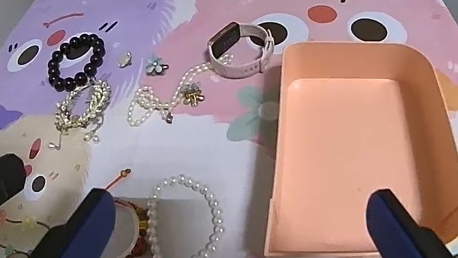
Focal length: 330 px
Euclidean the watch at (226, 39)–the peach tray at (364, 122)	0.161 metres.
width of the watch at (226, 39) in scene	0.065 metres.
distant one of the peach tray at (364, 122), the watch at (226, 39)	The watch.
